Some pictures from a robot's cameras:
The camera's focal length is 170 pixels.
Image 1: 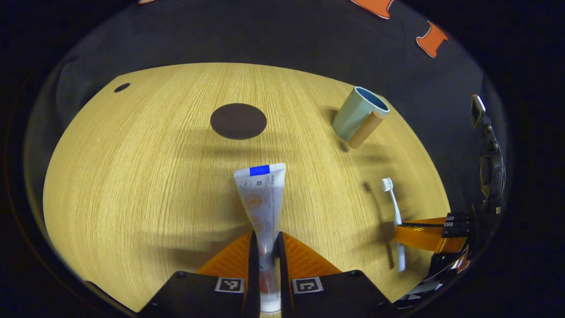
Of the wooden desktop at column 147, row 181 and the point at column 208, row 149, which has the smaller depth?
the wooden desktop at column 147, row 181
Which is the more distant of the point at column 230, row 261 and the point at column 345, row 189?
the point at column 345, row 189
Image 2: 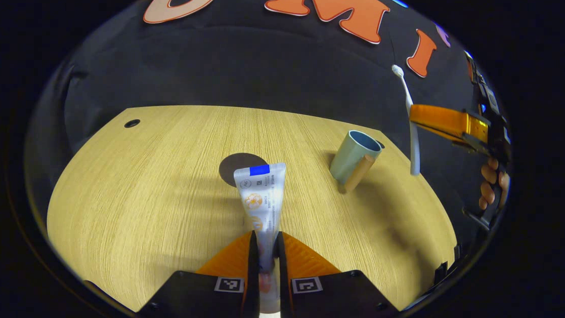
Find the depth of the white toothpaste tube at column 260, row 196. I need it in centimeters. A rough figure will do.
approx. 12 centimeters
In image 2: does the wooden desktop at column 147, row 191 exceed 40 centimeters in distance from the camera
no
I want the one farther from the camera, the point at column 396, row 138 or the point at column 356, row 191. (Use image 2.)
the point at column 396, row 138
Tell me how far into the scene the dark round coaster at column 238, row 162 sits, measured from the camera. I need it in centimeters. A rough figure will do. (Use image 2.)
approx. 36 centimeters
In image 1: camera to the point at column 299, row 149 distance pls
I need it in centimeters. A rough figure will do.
approx. 27 centimeters
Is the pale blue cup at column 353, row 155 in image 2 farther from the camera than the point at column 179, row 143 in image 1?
yes
